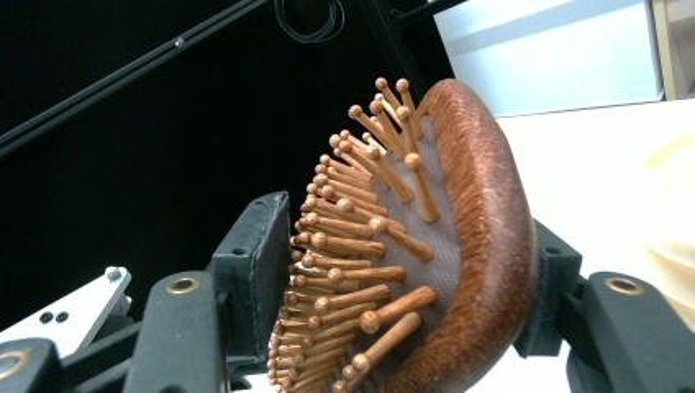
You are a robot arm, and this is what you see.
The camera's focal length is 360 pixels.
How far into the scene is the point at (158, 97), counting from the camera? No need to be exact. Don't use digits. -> One hundred ten centimetres.
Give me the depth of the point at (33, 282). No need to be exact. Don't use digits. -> One hundred centimetres.
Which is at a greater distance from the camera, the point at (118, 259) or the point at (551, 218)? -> The point at (118, 259).
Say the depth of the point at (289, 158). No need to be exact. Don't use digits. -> One hundred thirty-nine centimetres.
